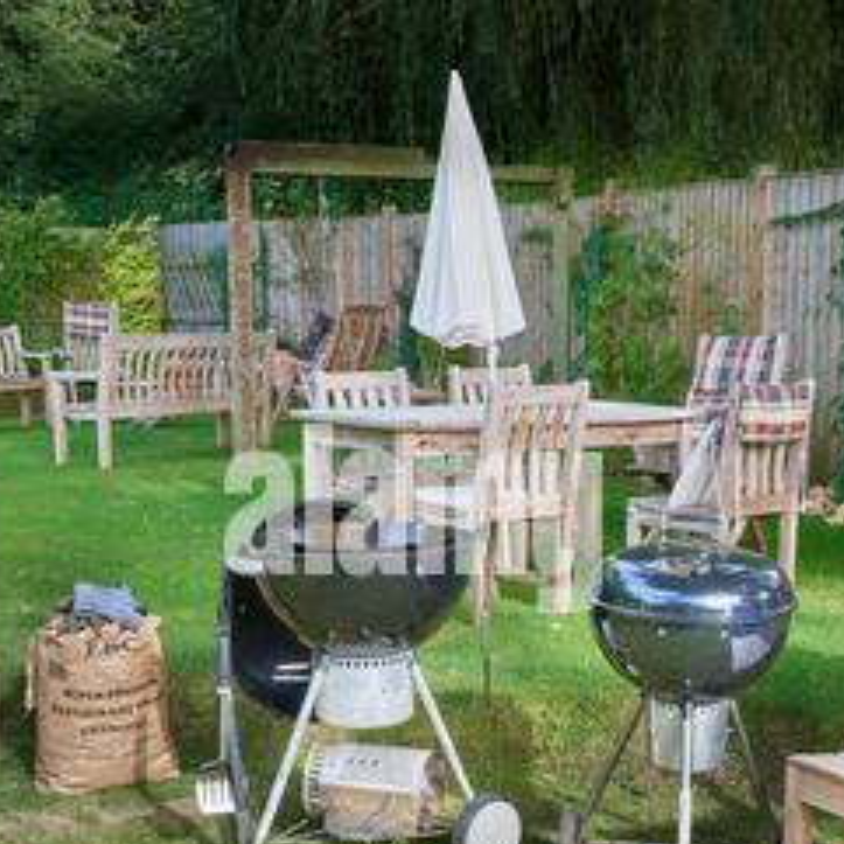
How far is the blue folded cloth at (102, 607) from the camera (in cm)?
475.2
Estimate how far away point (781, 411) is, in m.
6.547
